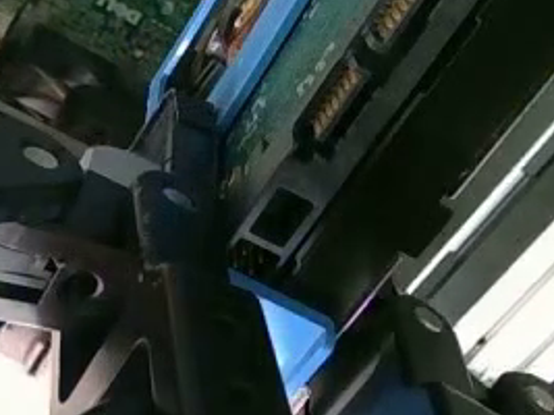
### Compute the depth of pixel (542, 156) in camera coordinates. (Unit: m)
The distance from the camera to pixel (542, 156) is 0.332 m.

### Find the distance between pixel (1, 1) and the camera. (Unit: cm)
Seen from the camera, pixel (1, 1) lies at a depth of 44.0 cm.

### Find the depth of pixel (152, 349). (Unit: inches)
The camera is separated from pixel (152, 349) by 3.4 in.

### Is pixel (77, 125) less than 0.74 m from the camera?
Yes

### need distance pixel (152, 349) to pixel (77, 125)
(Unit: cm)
As the crow flies, pixel (152, 349) to pixel (77, 125) is 28.5 cm.

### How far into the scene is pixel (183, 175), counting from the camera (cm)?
Pixel (183, 175) appears at a camera distance of 12.5 cm.

